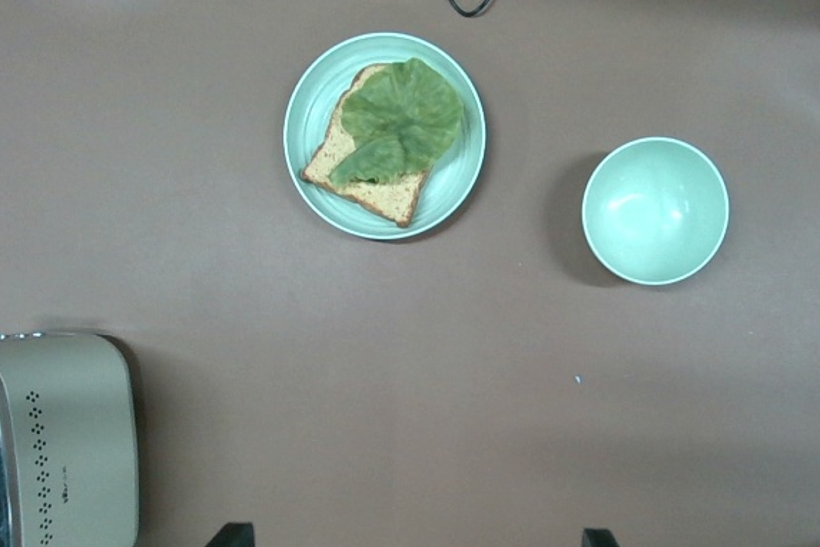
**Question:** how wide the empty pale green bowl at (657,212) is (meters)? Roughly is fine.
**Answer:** ~0.14 m

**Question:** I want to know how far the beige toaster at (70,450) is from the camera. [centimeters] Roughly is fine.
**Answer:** ~48 cm

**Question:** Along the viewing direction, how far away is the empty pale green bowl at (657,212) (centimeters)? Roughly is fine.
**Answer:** ~55 cm

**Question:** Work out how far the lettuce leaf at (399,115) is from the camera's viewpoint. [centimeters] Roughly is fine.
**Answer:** ~53 cm

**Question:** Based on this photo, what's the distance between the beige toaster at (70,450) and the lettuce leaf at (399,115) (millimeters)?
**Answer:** ~427 mm

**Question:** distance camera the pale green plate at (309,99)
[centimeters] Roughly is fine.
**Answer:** ~55 cm

